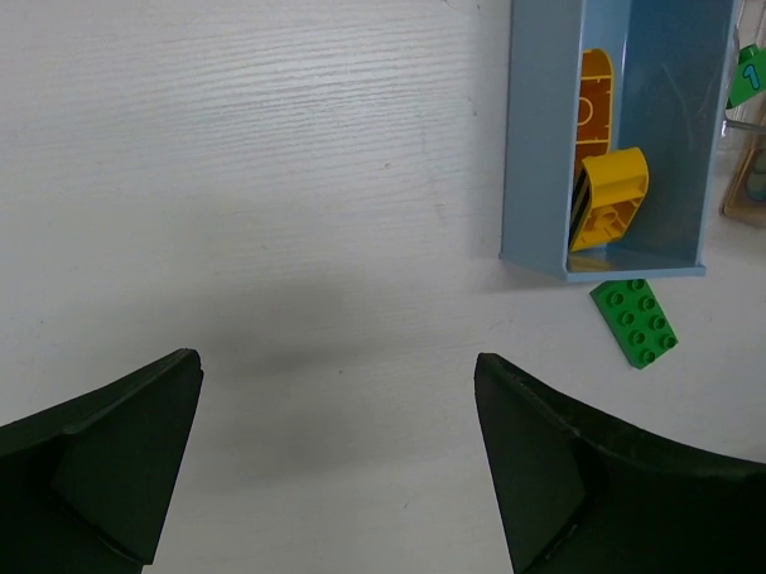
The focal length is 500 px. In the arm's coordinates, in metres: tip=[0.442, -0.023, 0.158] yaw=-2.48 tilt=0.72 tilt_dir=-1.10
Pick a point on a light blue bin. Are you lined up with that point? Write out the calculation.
Light blue bin: at (669, 47)
Where the gripper would land if lowered straight down: (304, 292)
Error right in the picture ≈ 0.185 m
Error up in the picture ≈ 0.131 m
Picture right, in the arm's axes = (cos(yaw), sin(yaw)) = (cos(-2.48), sin(-2.48)) = (-0.789, -0.614)
Picture up, in the arm's axes = (-sin(yaw), cos(yaw)) = (0.614, -0.789)
Move = error right × picture right + error up × picture up = 0.185 × (-0.789, -0.614) + 0.131 × (0.614, -0.789) = (-0.066, -0.217) m
New position = tip + move = (0.442, -0.023) + (-0.066, -0.217) = (0.376, -0.240) m
Distance to move = √((-0.066)² + (-0.217)²) = 0.227 m
Lined up (within 0.02 m)? 0.227 ≥ 0.02, so no
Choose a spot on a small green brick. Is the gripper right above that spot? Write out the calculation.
Small green brick: at (627, 303)
Where the gripper would land if lowered straight down: (304, 292)
Error right in the picture ≈ 0.202 m
Error up in the picture ≈ -0.009 m
Picture right, in the arm's axes = (cos(yaw), sin(yaw)) = (cos(-2.48), sin(-2.48)) = (-0.789, -0.614)
Picture up, in the arm's axes = (-sin(yaw), cos(yaw)) = (0.614, -0.789)
Move = error right × picture right + error up × picture up = 0.202 × (-0.789, -0.614) + (-0.009) × (0.614, -0.789) = (-0.165, -0.117) m
New position = tip + move = (0.442, -0.023) + (-0.165, -0.117) = (0.277, -0.140) m
Distance to move = √((-0.165)² + (-0.117)²) = 0.202 m
Lined up (within 0.02 m)? 0.202 ≥ 0.02, so no
